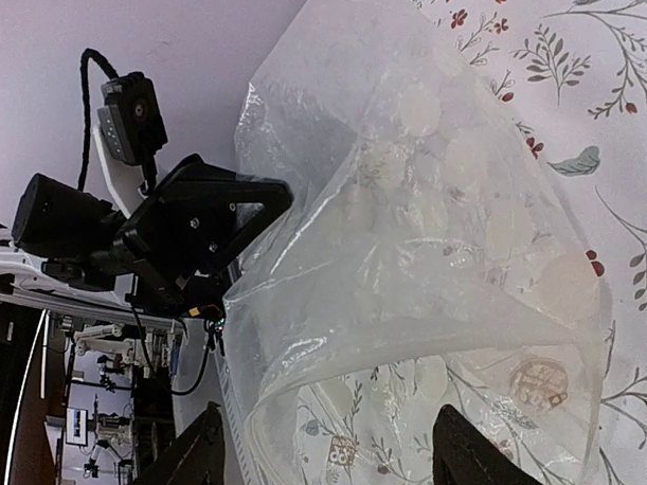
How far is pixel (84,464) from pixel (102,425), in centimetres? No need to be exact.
approximately 49 centimetres

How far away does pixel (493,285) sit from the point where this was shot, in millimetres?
approximately 168 millimetres

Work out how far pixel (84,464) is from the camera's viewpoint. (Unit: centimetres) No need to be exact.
approximately 244 centimetres

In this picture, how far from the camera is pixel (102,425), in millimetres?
approximately 2605 millimetres

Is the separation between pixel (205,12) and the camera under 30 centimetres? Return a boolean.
false

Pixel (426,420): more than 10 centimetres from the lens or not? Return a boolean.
true

